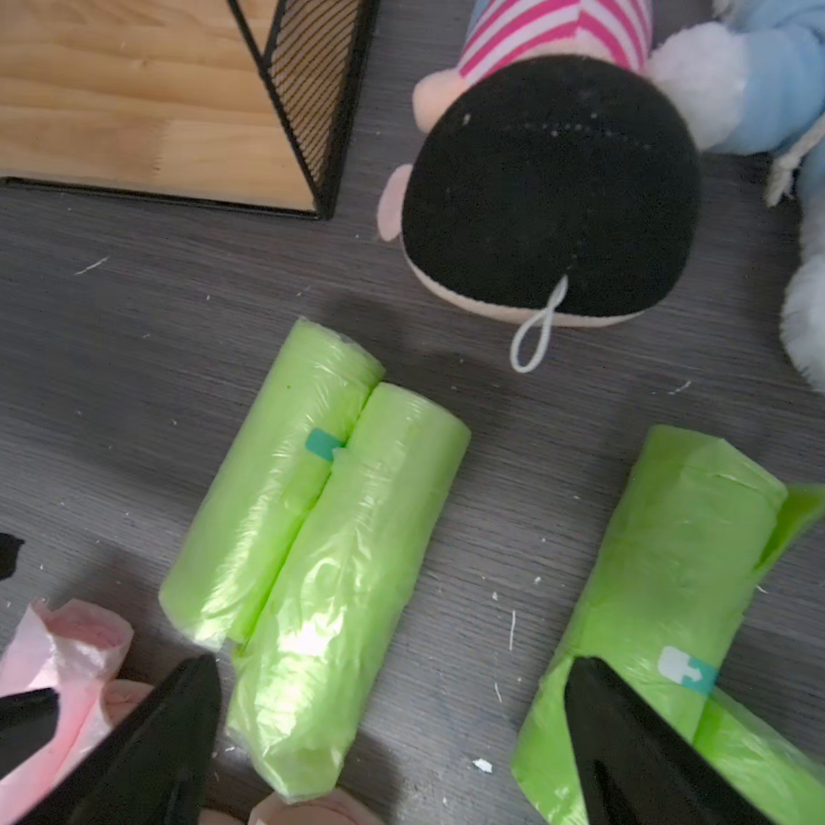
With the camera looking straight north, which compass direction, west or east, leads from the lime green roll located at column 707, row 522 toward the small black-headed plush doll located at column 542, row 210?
west
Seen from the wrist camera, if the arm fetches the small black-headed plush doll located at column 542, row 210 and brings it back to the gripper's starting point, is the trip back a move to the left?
yes
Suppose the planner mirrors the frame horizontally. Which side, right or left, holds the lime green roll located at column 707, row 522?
left
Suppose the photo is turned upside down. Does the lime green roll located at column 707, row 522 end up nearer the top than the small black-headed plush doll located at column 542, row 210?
yes
